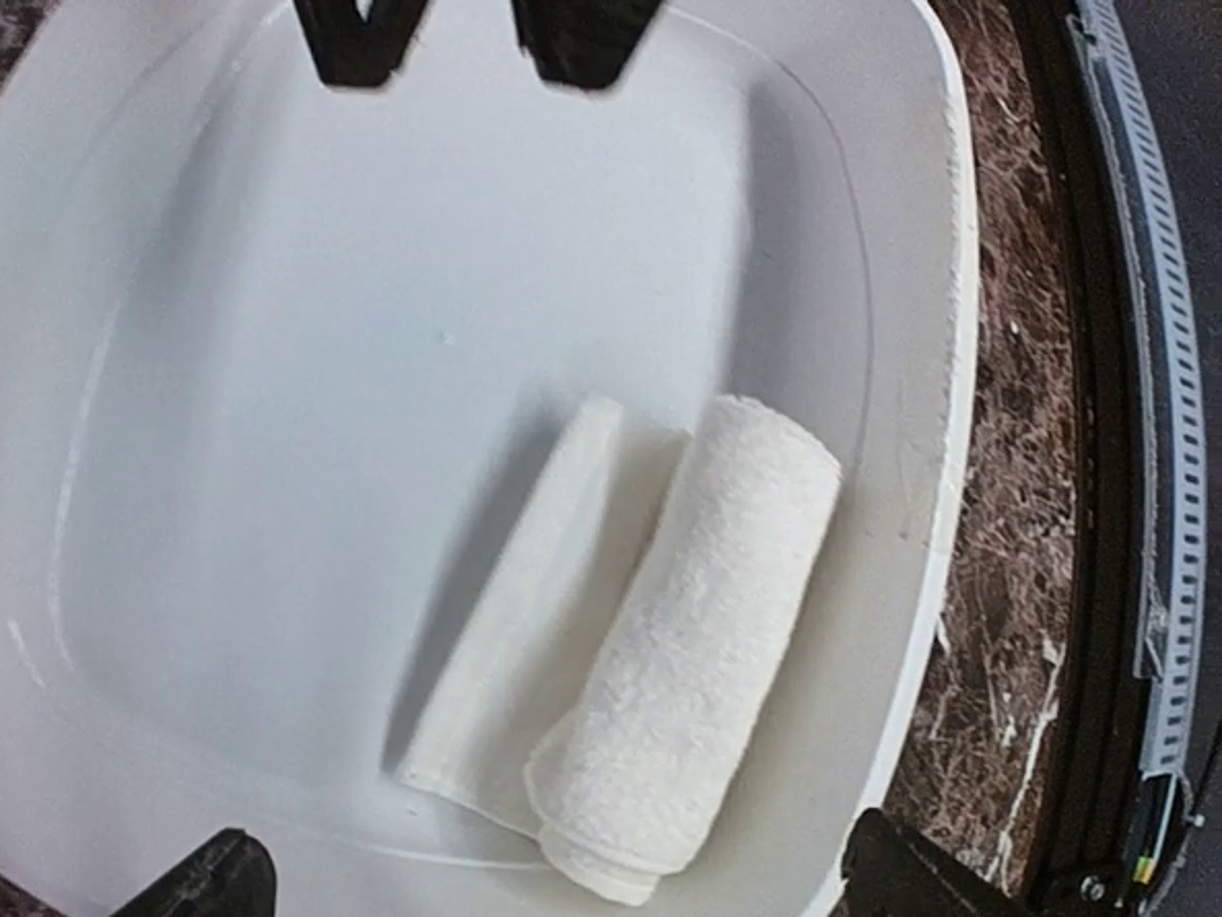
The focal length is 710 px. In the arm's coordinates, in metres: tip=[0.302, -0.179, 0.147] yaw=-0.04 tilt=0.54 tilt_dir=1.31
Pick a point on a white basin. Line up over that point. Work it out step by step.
White basin: pixel (258, 334)
Where the gripper would land: (509, 719)
Error right in the picture ≈ -0.083 m
Error up in the picture ≈ 0.123 m
Picture right, in the arm's axes = (cos(yaw), sin(yaw)) = (cos(-0.04), sin(-0.04)) = (0.999, -0.040)
Picture up, in the arm's axes = (-sin(yaw), cos(yaw)) = (0.040, 0.999)
Move = error right · picture right + error up · picture up = -0.083 · (0.999, -0.040) + 0.123 · (0.040, 0.999) = (-0.078, 0.126) m
New position = tip + move = (0.302, -0.179) + (-0.078, 0.126) = (0.224, -0.053) m
Length of the move = √((-0.078)² + 0.126²) = 0.148 m
Already lined up (within 0.02 m)? 0.148 ≥ 0.02, so no
